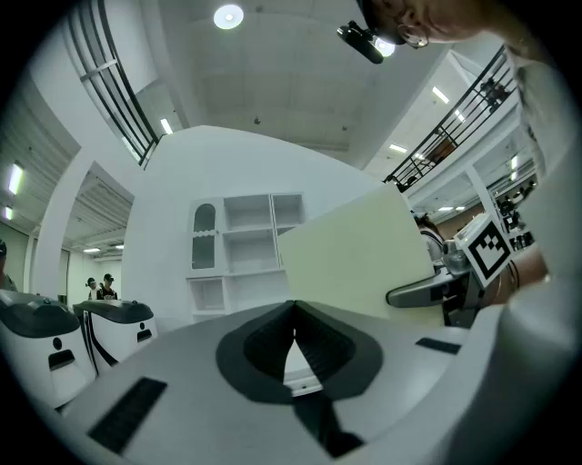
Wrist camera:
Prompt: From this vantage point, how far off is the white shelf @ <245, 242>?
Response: 119.3 centimeters

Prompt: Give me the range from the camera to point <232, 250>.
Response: 114.9 centimeters

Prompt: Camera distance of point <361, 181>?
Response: 171.5 centimeters

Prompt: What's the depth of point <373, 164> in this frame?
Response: 528.7 centimeters

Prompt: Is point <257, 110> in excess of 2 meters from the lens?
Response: yes

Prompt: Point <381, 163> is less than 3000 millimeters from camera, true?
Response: no

